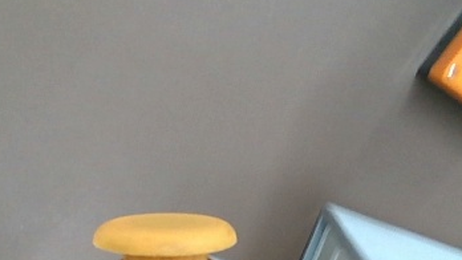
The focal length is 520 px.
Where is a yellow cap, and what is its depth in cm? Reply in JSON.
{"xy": [165, 235], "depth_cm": 13.4}
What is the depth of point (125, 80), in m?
0.462
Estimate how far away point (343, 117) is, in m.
0.454
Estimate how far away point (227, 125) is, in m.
0.465
